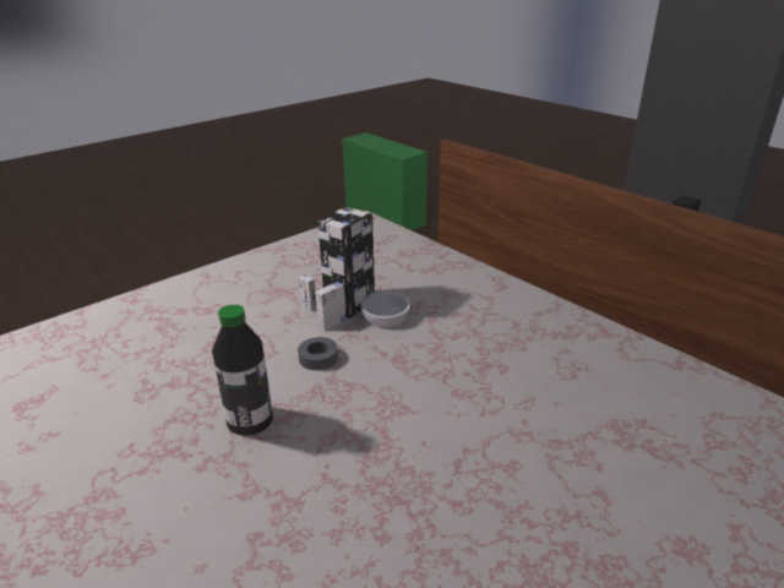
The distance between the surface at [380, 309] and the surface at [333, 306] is 3.5 inches.
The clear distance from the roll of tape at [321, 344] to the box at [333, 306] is 1.7 inches.
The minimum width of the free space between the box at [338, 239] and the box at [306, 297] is 0.5 inches.
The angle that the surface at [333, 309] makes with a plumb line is 0°.
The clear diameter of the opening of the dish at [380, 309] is 2.9 inches.
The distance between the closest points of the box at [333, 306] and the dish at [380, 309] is 1.0 inches.
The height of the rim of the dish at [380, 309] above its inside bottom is 0.8 inches.
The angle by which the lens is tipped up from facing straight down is 60°.
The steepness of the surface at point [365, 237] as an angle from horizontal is 90°.
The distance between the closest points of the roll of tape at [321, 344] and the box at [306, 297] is 4.1 inches.
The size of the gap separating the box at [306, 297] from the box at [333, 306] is 1.8 inches.
